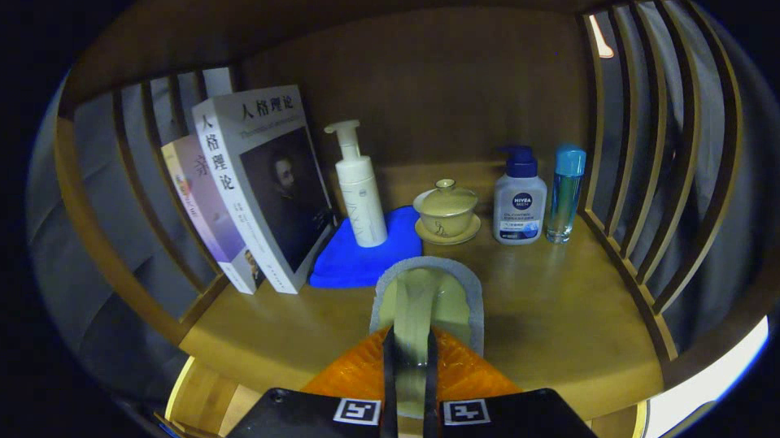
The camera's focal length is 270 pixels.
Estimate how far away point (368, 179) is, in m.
0.297
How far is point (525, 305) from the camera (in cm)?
24.1
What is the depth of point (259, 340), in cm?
22.7
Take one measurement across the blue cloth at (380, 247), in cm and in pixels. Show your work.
Real size ≈ 13.1 cm
Opposite edges: (316, 261), (420, 239)
Size in the image = √((420 - 316)² + (261 - 239)²) = 106 px
